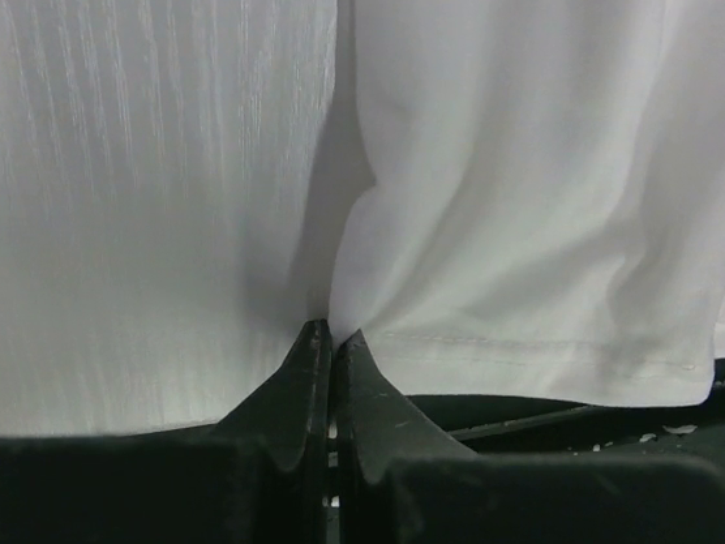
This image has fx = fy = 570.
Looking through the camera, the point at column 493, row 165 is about 5.5 inches away.
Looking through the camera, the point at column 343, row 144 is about 4.9 inches away.
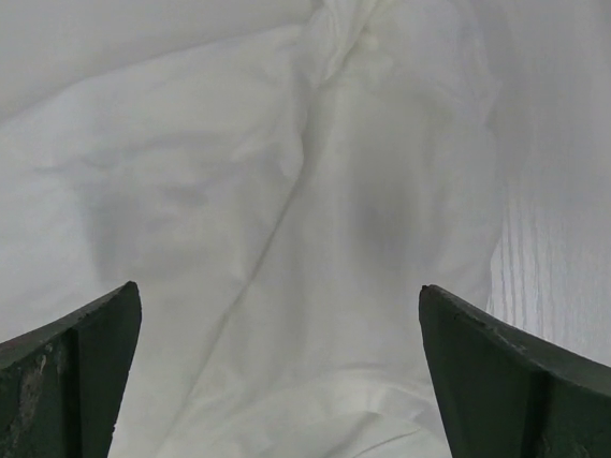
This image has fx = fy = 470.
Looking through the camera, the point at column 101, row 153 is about 9.9 inches away.
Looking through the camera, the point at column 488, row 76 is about 8.7 inches away.
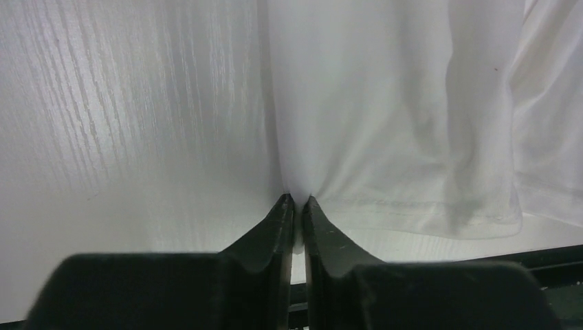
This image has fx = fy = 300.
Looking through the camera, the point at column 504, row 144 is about 6.1 inches away.
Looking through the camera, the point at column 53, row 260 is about 5.4 inches away.
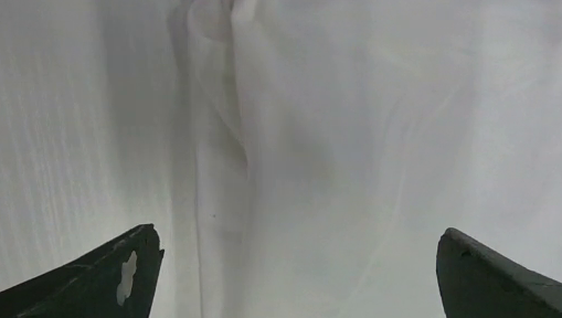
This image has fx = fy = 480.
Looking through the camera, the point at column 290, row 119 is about 8.0 inches away.
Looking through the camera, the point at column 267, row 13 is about 7.7 inches away.
